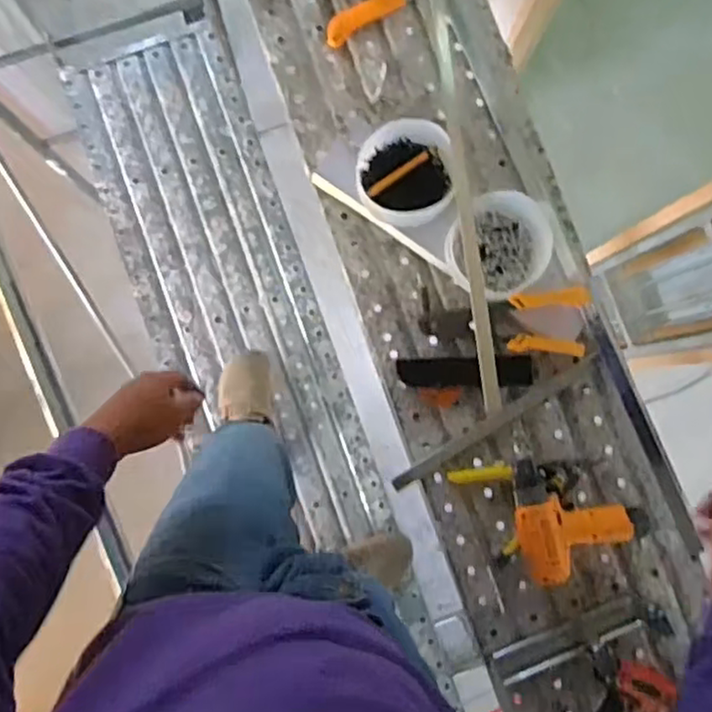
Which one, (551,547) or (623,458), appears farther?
(623,458)

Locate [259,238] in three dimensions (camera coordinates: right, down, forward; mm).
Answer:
(-217, -267, 1495)

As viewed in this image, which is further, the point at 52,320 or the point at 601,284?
the point at 601,284

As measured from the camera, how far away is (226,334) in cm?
147.8

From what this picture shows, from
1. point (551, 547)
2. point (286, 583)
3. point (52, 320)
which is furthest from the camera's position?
point (52, 320)

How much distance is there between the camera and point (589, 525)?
0.987 m

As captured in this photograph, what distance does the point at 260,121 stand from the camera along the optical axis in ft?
4.978

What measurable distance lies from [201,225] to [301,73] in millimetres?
507

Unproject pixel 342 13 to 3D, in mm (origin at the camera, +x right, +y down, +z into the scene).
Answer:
(-22, -548, 1058)

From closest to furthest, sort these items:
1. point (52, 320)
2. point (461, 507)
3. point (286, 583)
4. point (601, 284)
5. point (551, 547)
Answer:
point (286, 583) < point (551, 547) < point (461, 507) < point (52, 320) < point (601, 284)

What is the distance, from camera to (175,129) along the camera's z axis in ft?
4.933

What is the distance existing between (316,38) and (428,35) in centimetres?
18.8

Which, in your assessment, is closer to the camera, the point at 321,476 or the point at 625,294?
the point at 321,476

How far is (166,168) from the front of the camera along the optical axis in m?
1.495

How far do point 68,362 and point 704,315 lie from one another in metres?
1.687

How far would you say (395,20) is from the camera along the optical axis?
3.623 ft

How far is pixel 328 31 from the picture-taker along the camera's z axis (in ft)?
3.542

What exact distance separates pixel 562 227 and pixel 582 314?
144 mm

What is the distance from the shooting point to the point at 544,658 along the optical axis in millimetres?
1041

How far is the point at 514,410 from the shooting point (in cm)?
104.8

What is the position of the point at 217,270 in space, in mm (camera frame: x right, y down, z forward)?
(-309, -191, 1481)

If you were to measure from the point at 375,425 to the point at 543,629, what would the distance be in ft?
1.960

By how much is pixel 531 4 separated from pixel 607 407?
4.320 ft
